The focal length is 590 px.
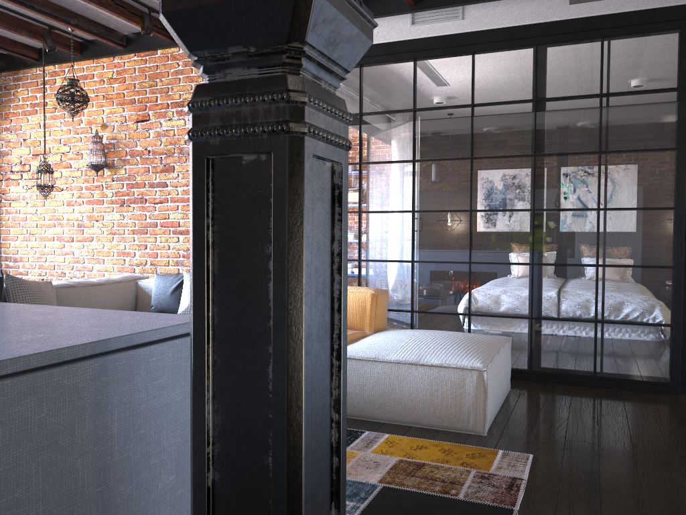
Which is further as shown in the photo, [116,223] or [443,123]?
[116,223]

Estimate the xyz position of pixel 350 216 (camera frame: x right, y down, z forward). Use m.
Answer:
(0.05, -0.35, 4.63)

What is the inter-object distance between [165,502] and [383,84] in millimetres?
3989

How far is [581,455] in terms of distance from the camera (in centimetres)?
271

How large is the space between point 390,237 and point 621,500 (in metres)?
2.60

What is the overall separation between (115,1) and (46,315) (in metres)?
3.97

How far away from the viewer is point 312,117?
0.66m

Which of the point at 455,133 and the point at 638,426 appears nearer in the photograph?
the point at 638,426

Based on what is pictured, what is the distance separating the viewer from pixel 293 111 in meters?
0.64

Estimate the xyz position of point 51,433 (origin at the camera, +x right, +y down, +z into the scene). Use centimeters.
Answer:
(-36, 21, 74)

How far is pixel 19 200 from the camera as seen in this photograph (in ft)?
18.8

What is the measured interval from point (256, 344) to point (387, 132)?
3994mm

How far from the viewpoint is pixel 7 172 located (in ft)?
19.0

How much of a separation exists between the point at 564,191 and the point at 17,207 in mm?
4975

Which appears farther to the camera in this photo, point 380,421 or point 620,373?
point 620,373

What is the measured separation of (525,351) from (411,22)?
2.51 metres

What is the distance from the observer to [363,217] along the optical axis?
4.59 m

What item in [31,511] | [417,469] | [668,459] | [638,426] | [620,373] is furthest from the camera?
[620,373]

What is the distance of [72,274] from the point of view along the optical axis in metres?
5.51

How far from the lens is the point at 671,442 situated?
2895 millimetres

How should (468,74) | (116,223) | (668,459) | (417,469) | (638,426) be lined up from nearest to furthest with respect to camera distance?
1. (417,469)
2. (668,459)
3. (638,426)
4. (468,74)
5. (116,223)

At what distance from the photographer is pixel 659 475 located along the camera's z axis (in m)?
2.49

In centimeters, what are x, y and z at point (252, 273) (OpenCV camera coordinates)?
(-10, 1, 67)
